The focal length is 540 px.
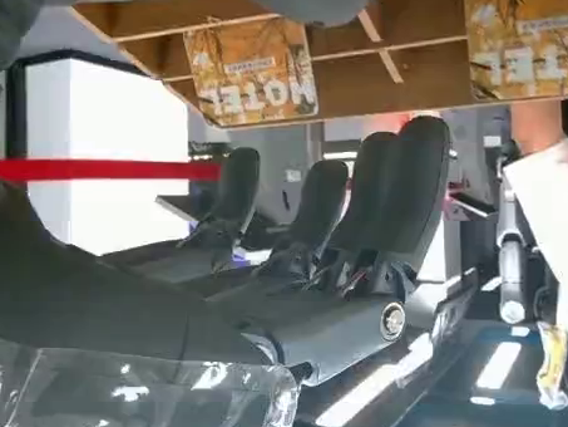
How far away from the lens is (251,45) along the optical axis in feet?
0.690

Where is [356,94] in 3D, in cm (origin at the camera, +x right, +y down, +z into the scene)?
(3.0, -4.8, 21.8)

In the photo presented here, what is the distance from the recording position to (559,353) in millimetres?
1779

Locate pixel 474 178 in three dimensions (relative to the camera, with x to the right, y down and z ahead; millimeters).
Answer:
(1138, -204, 3117)

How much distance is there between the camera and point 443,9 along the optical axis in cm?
17.6

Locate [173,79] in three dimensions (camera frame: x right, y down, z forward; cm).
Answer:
(-4.6, -5.7, 23.5)

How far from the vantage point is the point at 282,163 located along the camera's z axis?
137.6cm

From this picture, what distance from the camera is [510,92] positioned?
0.171 metres

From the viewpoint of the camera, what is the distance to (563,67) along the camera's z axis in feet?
0.527

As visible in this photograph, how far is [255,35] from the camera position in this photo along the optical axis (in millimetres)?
208

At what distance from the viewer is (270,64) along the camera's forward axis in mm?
210

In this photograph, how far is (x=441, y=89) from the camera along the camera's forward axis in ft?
0.664
